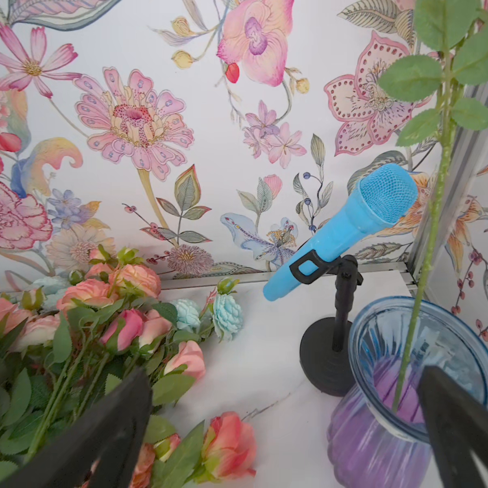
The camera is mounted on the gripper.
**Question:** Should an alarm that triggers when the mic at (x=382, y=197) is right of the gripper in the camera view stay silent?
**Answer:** No.

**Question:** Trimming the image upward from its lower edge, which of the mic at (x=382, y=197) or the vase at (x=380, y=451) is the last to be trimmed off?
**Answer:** The mic.

